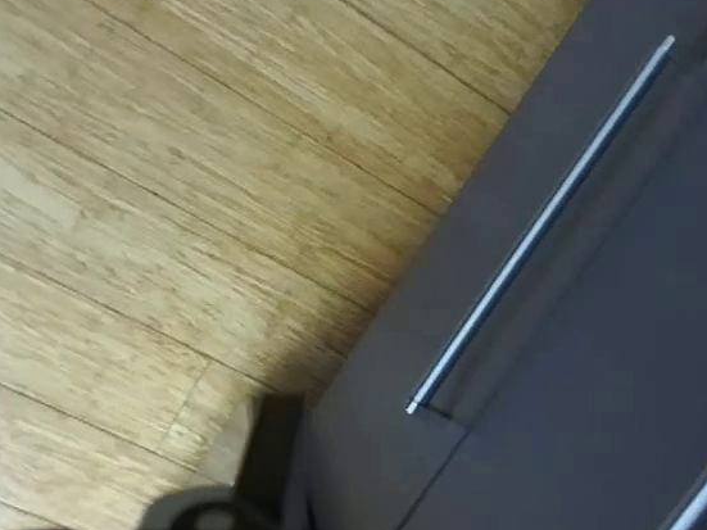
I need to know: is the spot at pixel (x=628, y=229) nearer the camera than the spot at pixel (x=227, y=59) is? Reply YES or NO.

YES

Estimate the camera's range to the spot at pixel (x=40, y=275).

1013 millimeters

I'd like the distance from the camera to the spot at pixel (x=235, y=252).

1040 millimeters

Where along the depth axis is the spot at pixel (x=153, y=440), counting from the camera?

1093 millimeters

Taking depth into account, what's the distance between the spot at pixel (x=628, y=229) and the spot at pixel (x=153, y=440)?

660 millimeters

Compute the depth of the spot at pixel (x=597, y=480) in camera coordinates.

531 millimeters

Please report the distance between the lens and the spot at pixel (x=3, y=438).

1062 millimeters

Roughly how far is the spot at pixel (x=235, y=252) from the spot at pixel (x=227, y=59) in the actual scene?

205 millimeters

